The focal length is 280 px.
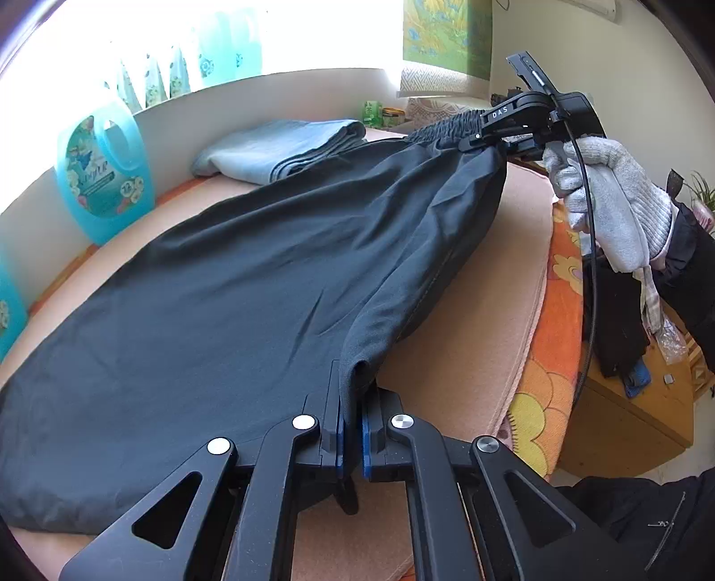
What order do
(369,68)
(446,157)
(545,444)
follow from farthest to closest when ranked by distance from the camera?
(369,68), (446,157), (545,444)

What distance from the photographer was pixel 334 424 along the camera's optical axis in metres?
0.075

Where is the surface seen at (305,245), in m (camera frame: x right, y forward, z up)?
(-0.039, 0.223, 0.041)

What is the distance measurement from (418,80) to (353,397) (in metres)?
1.168

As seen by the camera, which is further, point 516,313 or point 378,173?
point 378,173

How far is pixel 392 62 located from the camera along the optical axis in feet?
2.282

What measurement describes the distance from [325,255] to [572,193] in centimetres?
24.5

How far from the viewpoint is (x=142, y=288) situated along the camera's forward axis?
0.204 meters

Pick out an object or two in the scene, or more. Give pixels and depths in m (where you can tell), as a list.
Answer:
- wooden cabinet (626, 410)
- beige blanket (469, 335): 0.175 m
- elastic waistband (442, 127): 0.294 m
- orange floral sheet (554, 357): 0.157 m

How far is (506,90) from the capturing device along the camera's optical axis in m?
1.388

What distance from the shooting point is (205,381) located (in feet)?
0.481

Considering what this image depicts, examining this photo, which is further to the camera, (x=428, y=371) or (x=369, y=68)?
(x=369, y=68)

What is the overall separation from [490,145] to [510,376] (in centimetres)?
24.4

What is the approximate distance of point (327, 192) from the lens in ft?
0.853

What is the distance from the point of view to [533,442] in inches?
4.58

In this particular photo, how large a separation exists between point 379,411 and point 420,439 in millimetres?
19

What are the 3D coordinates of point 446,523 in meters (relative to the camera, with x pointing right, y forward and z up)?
(0.019, 0.039, -0.046)

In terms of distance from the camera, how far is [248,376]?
14.9 cm
